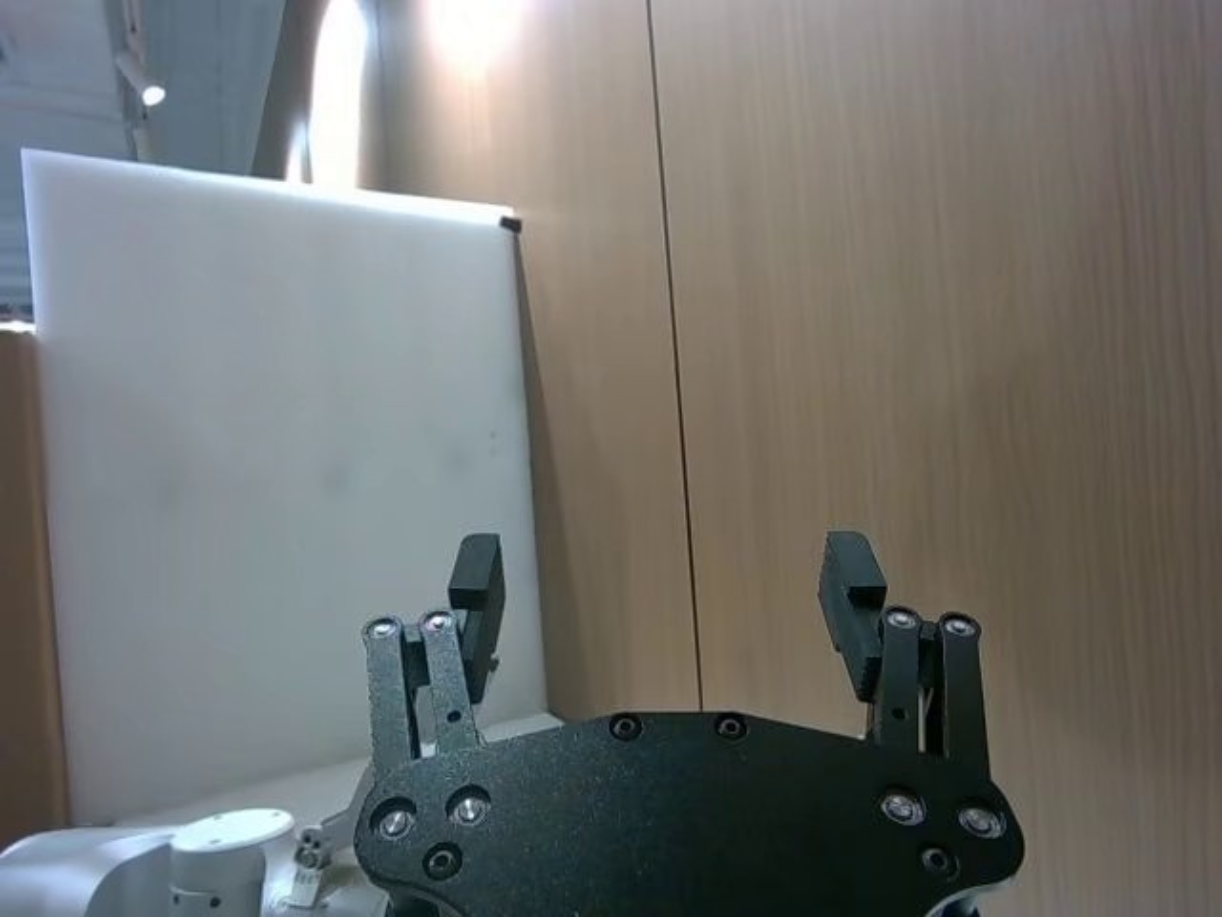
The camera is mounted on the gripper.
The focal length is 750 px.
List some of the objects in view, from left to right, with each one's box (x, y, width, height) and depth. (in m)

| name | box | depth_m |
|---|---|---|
| white foam board | [25, 151, 519, 672] | 0.809 |
| ceiling spotlight | [115, 50, 51, 57] | 2.401 |

